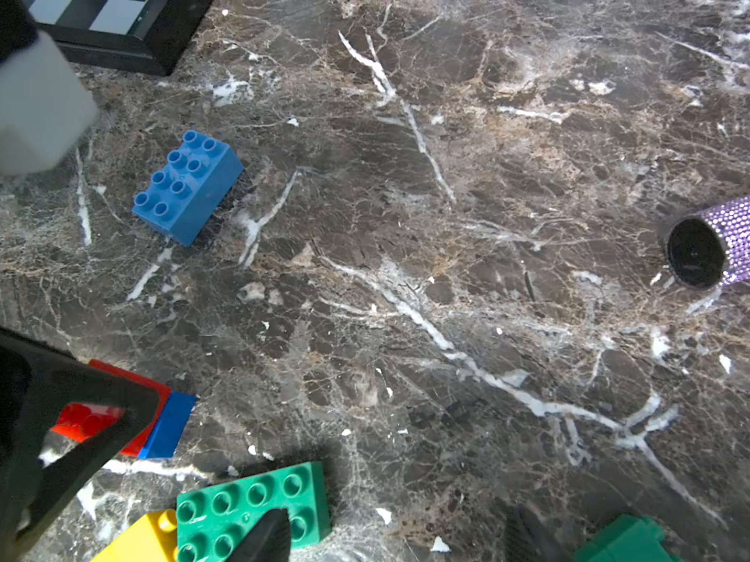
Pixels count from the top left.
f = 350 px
Question: If the centre marker had to be moved to sit on the small blue brick located at (203, 168), should the marker go right or left?
Answer: Left

Question: With image rows numbered from the top starting at zero, is the row number of the dark blue lego brick located at (161, 446) smaller than that of the small blue brick located at (203, 168)?
Answer: No

Question: Picture a shutter sliding down over the image from the top. Which gets covered first: the small blue brick located at (203, 168) or the dark blue lego brick located at (161, 446)?
Answer: The small blue brick

